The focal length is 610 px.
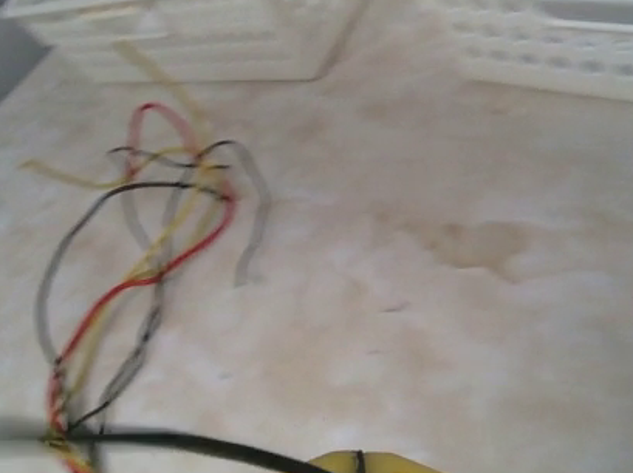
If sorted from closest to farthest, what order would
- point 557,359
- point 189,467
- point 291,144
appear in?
point 557,359
point 189,467
point 291,144

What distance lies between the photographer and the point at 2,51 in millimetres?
637

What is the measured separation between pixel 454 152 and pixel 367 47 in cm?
11.5

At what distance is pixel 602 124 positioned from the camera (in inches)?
10.03

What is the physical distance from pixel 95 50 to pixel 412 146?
0.883 feet

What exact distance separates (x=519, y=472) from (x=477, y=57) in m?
0.19

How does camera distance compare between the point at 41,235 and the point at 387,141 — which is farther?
the point at 41,235

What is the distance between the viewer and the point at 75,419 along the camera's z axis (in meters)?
0.30

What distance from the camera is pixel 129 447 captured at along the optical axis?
276 mm

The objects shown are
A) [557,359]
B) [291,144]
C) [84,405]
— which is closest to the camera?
[557,359]

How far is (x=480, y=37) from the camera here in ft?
0.89

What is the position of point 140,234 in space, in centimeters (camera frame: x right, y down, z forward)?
(-10.3, -0.1, 36.5)

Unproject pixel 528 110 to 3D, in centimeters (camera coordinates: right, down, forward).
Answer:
(9.9, -5.9, 27.9)

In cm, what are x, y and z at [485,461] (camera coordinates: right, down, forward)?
(5.7, 7.6, 19.9)

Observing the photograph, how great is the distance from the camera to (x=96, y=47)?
444 millimetres

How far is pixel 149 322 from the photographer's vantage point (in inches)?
12.51

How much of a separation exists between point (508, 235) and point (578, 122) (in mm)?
64

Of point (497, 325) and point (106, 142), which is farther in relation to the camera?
point (106, 142)

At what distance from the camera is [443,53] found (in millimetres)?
331

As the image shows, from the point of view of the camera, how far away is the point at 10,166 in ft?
1.65

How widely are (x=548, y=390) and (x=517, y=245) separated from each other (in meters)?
0.06

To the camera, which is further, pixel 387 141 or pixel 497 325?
pixel 387 141

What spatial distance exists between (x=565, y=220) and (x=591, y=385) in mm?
70
